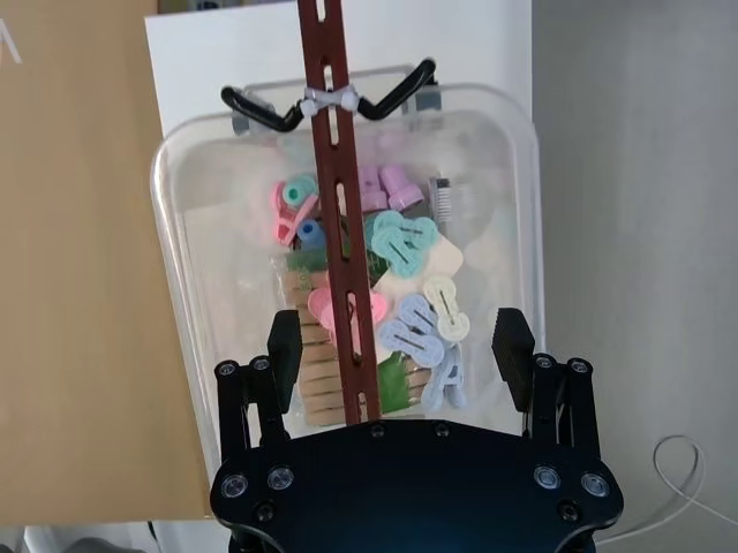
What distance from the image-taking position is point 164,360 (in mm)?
456

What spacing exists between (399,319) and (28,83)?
394 millimetres

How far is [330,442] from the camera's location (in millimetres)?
118

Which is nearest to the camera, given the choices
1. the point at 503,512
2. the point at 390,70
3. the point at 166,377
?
the point at 503,512

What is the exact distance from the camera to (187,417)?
0.468m

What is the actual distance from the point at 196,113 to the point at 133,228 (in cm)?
13.6

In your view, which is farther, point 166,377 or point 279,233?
point 166,377

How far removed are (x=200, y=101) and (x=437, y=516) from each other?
14.34 inches

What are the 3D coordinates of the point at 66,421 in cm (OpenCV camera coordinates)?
(-31.6, 15.1, 47.1)

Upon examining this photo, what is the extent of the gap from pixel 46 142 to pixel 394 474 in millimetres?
463

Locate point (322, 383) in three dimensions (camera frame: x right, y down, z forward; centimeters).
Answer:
(-3.6, 8.7, 37.0)

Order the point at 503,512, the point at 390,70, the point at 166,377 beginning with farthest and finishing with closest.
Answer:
the point at 166,377, the point at 390,70, the point at 503,512

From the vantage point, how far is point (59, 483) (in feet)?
1.595

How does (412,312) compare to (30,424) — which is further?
(30,424)

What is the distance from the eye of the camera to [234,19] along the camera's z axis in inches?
13.85

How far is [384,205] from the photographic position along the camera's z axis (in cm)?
35.8

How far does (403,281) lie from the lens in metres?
0.363

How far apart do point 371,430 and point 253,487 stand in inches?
1.31

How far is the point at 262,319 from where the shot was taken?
403 millimetres

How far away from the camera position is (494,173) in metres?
0.359

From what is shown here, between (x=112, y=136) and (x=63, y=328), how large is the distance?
7.80 inches

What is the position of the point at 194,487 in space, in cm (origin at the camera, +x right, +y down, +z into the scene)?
(-18.5, 22.7, 48.3)
